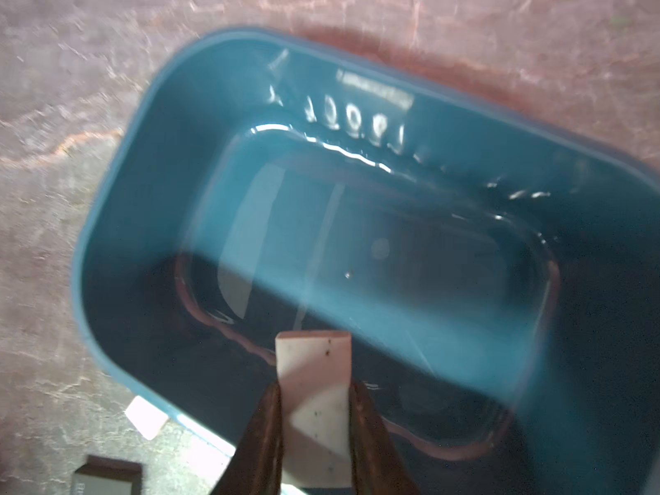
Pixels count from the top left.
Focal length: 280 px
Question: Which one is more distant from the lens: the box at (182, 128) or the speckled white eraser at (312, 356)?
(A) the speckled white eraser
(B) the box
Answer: (B)

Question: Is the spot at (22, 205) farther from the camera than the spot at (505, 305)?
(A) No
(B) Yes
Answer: (B)

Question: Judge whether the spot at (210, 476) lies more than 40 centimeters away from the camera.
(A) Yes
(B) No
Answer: (B)

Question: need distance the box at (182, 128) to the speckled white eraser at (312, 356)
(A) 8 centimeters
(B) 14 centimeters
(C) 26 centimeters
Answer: (B)

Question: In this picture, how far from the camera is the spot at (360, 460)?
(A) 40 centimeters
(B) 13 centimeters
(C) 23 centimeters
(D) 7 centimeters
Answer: (D)

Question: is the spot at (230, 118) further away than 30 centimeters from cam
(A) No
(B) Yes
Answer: (A)

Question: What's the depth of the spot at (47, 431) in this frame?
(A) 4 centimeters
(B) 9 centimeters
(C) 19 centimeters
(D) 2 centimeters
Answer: (C)

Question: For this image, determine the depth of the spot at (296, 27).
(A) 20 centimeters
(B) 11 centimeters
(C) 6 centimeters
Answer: (A)

